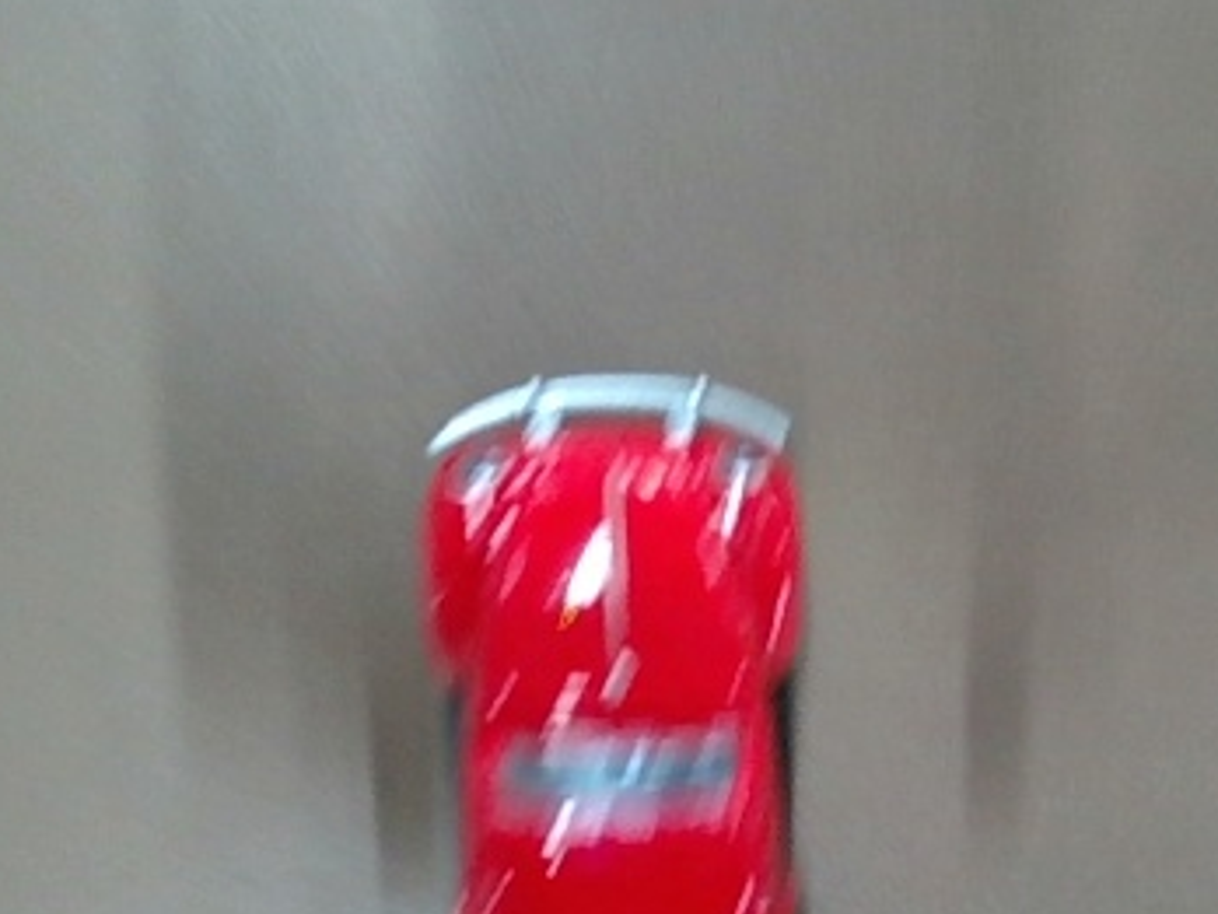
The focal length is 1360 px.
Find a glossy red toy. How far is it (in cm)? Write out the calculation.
Location: (610, 509)
Edges: (463, 835), (789, 835)
Span in pixels = 789 - 463 = 326 px
True span: about 3.6 cm
Depth = focal length * true span / span in pixels = 1360 * 3.6 / 326 = 15.0 cm
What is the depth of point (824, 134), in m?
0.174
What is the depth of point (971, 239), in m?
0.178
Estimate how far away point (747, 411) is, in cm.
17.7
